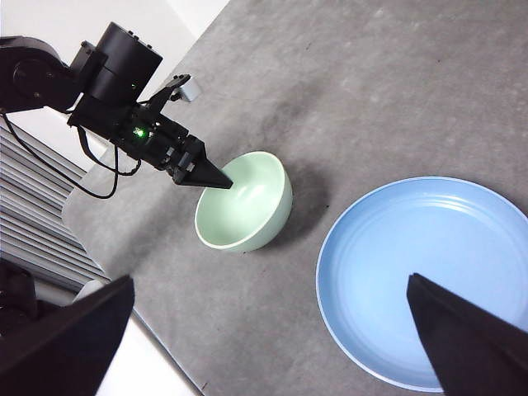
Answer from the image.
For the part of the plate at <448, 230> to be kept by the crop, which half of the frame should be trimmed off, left or right? Left
Which way should the plate at <448, 230> be pushed to move it toward the middle of the photo, left or right? Left
